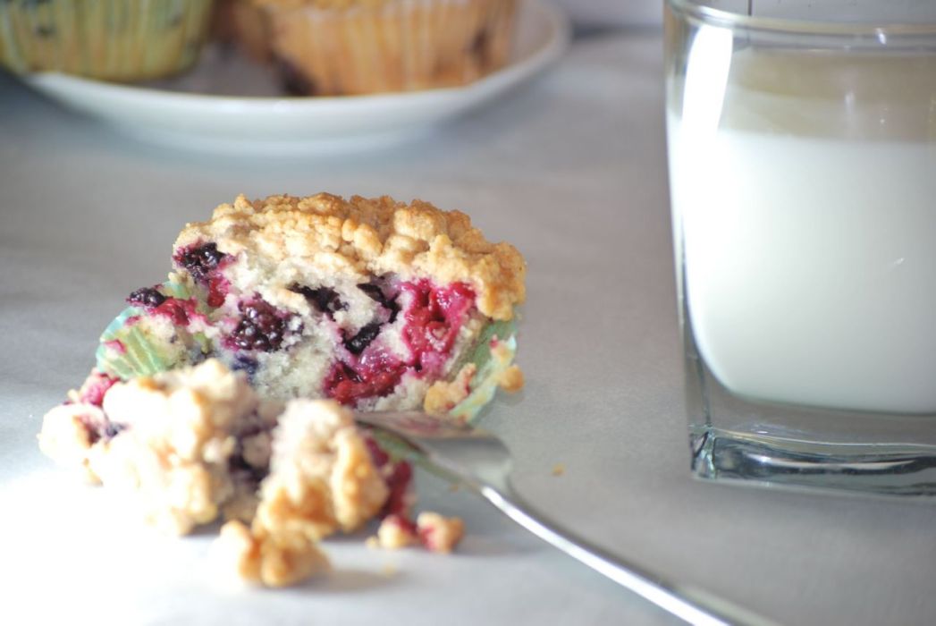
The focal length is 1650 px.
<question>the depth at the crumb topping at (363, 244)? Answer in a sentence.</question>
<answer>The photo places the crumb topping at (363, 244) at a depth of 30.6cm.</answer>
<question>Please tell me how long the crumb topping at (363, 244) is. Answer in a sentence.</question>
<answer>The true length of the crumb topping at (363, 244), not its pixel size, is 6.3cm.</answer>
